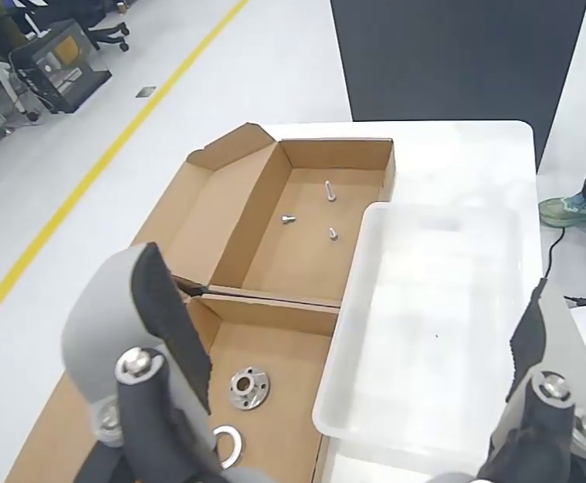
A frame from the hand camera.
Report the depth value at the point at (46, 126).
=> ~284.5 centimeters.
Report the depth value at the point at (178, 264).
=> ~65.8 centimeters.
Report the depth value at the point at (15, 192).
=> ~242.7 centimeters.
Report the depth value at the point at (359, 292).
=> ~45.9 centimeters.
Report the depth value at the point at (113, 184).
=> ~219.7 centimeters.
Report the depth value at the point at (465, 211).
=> ~45.3 centimeters.
